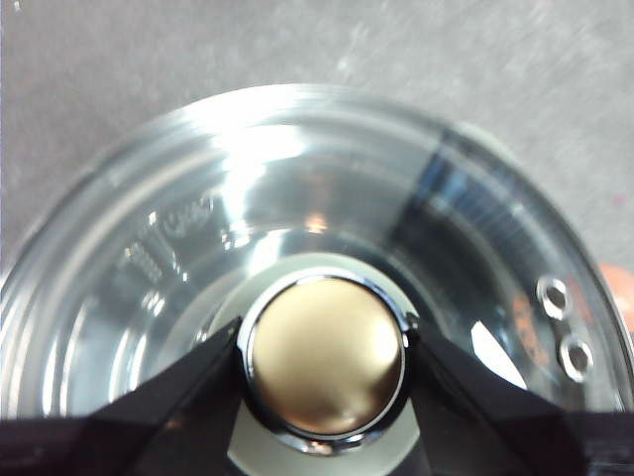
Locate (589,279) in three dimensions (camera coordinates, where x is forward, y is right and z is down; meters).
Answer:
(0.182, 0.107, 0.016)

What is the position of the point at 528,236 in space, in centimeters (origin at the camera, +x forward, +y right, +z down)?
(20.0, 9.1, -0.1)

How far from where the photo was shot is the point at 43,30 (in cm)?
39.6

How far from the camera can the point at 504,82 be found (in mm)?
416

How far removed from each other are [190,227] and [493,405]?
7.18 inches

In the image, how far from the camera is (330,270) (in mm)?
113

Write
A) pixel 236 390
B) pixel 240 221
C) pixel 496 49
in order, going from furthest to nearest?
1. pixel 496 49
2. pixel 240 221
3. pixel 236 390

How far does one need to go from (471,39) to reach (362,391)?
0.420m

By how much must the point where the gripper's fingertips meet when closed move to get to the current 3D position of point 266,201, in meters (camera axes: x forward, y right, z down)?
(0.110, -0.031, -0.047)

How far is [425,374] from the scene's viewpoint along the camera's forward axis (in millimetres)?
104

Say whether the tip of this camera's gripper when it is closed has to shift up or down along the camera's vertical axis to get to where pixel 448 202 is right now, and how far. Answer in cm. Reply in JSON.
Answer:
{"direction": "up", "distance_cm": 4.5}

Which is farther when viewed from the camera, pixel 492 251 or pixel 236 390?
pixel 492 251

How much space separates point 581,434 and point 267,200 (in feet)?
0.667

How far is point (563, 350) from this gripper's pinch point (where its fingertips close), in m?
0.112

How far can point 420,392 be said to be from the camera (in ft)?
0.354

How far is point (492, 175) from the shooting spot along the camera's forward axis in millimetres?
213

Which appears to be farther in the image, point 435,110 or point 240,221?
point 435,110

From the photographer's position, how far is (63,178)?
1.145 ft

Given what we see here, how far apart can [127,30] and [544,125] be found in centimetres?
38.0

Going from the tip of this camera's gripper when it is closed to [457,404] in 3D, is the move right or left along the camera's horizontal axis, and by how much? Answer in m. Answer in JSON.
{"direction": "right", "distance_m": 0.026}

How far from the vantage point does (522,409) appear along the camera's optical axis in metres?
0.080

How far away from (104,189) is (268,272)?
103 millimetres

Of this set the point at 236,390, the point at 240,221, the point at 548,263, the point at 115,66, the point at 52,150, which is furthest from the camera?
the point at 115,66

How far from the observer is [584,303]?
7.14 inches

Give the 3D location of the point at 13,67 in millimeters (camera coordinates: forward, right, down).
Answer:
(380, -263, -145)

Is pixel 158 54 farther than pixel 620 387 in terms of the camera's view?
Yes

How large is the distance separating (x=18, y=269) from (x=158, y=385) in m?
0.127
